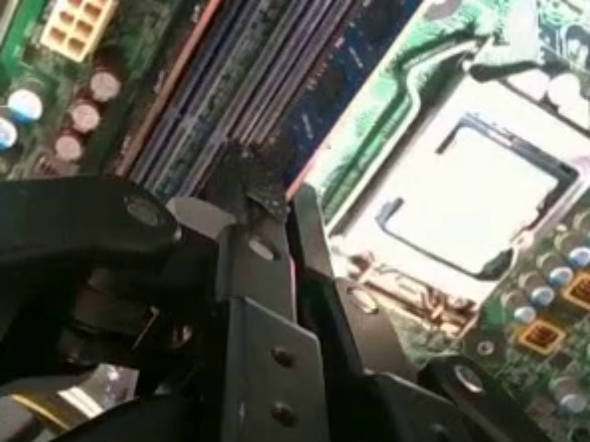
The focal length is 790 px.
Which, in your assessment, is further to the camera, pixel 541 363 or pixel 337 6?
pixel 541 363

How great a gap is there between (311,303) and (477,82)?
0.083 m

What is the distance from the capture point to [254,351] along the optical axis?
0.092 metres

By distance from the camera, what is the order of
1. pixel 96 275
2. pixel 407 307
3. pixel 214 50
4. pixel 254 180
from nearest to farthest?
pixel 96 275 < pixel 254 180 < pixel 214 50 < pixel 407 307

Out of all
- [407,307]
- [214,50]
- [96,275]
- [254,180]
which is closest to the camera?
[96,275]

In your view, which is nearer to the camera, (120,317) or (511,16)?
(120,317)

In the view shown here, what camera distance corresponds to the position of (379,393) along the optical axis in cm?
10.0

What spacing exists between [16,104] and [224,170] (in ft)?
0.183

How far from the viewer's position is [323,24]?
17.4 cm

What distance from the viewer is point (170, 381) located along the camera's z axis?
108 millimetres

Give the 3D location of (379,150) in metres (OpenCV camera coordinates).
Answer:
(0.020, -0.017, 0.196)

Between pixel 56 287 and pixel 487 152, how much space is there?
5.01 inches

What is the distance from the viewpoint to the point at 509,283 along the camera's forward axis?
0.218 meters

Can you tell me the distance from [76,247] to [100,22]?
0.083m

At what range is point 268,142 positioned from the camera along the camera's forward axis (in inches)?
7.12

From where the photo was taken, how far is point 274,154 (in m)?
0.173

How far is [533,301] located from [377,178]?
0.059 m

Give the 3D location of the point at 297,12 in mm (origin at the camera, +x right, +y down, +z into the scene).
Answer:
(0, -45, 172)

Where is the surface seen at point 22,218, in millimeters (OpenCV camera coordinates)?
(-33, 0, 93)

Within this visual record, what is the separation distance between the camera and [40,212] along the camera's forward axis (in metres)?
0.096

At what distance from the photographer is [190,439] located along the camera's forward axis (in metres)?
0.083

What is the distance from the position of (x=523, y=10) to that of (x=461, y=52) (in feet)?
0.052

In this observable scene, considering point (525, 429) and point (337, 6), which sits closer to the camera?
point (525, 429)
